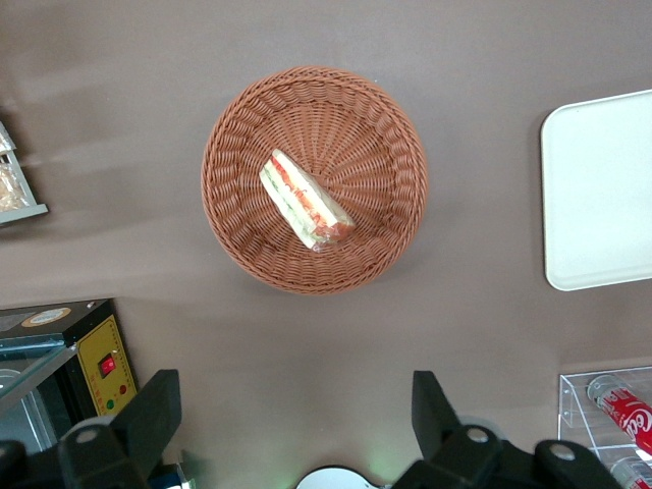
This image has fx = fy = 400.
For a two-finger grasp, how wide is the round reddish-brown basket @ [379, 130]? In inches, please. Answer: Close to 11.4 in.
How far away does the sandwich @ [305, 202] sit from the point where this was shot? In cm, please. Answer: Depth: 47.2 cm.
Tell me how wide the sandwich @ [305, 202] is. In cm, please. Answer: Somewhere near 5.8 cm.
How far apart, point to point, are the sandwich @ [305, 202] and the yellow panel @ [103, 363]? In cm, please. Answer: Looks like 38.9 cm.
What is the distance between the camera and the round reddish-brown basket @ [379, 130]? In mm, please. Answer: Looks like 520 mm.
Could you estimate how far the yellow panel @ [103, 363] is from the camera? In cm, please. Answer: 57.5 cm from the camera.
